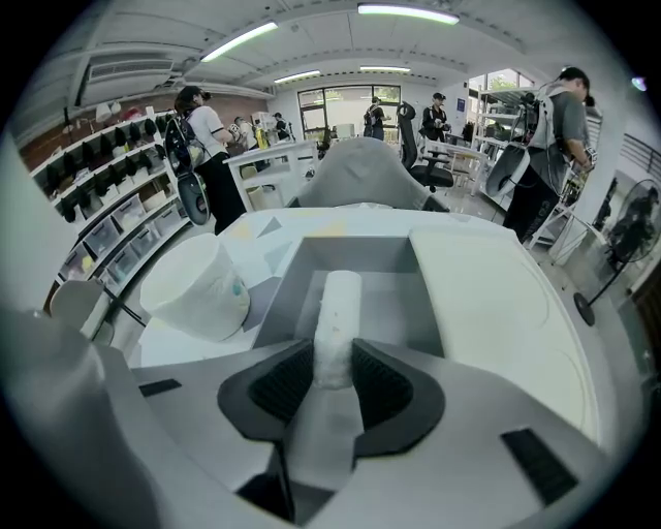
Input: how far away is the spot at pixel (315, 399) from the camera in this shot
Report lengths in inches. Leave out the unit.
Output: 4.4
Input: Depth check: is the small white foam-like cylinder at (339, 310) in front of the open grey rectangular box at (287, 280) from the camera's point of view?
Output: yep
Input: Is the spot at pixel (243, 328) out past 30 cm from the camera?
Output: nope
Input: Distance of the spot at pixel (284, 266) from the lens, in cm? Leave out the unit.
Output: 23.5
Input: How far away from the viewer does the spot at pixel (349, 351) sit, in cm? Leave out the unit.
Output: 10.1
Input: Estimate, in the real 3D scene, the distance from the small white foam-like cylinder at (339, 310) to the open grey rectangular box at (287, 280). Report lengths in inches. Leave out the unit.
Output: 2.6
